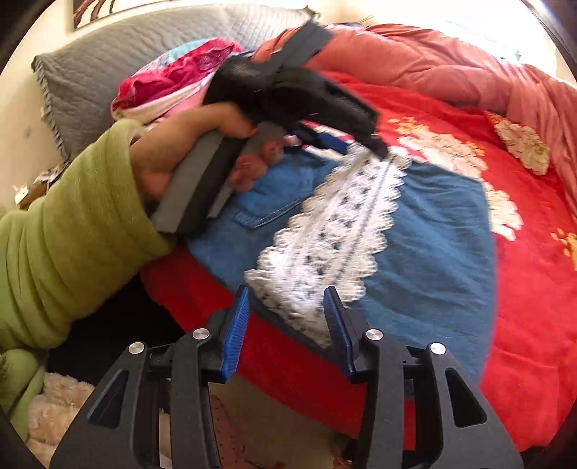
Is the pants at column 426, row 237 less than 77 mm from the camera? Answer in JSON.
=> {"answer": false}
Need depth of point column 466, row 298 from the camera. (Unit: millimeters) Answer in JSON.
=> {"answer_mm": 110}
How far is point column 468, row 162 from me, looking through this camera in millimeters? Answer in JSON.
=> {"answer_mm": 259}
How far away does point column 442, row 308 sit from the point where this was shot in millimeters? Answer in JSON.
=> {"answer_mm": 111}
Can you tell how far point column 368, row 282 is from the camera in millimeters? Answer in JSON.
=> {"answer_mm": 131}
i need the depth for point column 370, row 289
(Unit: millimeters) Answer in JSON.
=> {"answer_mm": 129}
Checking: how far is point column 212, row 111 from my camera right now in millimeters? Answer in JSON.
=> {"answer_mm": 126}
The pants at column 426, row 237 to point column 370, row 289, how far in millimeters? Answer in JSON.
=> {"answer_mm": 65}
